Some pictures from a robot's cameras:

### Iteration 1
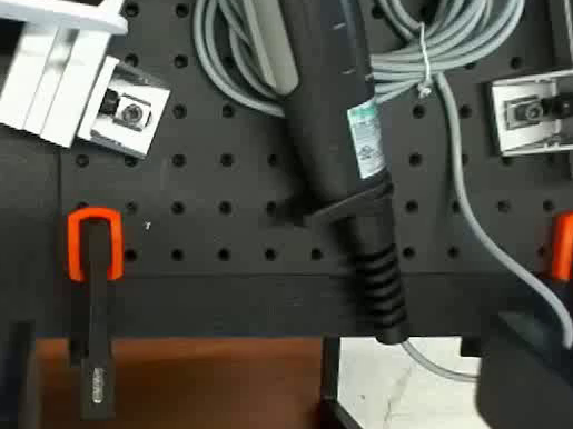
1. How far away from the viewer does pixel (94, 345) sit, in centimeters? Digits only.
41.3
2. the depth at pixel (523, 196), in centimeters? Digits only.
48.7
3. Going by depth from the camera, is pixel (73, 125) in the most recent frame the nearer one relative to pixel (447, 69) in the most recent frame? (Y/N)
Y
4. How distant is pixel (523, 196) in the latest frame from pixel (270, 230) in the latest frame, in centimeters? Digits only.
14.2

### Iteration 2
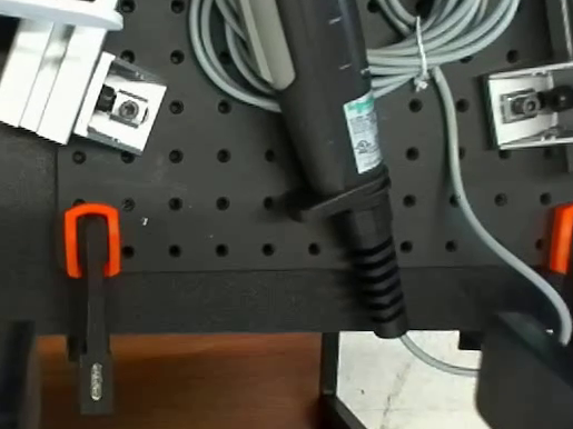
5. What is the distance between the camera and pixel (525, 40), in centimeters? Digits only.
47.5
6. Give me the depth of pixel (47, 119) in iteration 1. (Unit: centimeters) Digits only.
38.4
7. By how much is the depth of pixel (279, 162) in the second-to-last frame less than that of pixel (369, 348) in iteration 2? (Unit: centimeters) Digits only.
84.8
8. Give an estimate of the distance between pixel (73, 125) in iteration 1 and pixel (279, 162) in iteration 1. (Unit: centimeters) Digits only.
11.8
